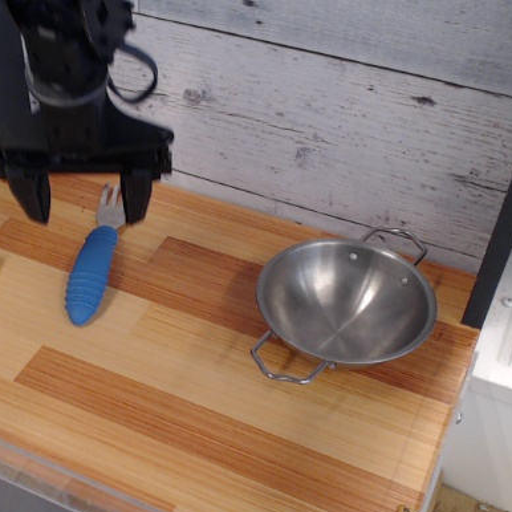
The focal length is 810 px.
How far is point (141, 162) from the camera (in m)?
0.44
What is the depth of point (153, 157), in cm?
44.6
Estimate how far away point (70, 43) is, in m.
0.35
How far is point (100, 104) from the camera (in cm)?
41.0
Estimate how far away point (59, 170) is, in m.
0.45
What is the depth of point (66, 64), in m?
0.37
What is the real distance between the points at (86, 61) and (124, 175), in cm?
8.3
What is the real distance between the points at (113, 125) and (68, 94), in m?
0.05
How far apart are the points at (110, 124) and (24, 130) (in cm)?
4.6
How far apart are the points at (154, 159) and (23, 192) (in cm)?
7.6
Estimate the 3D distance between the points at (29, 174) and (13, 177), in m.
0.009
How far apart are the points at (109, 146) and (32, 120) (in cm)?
4.6
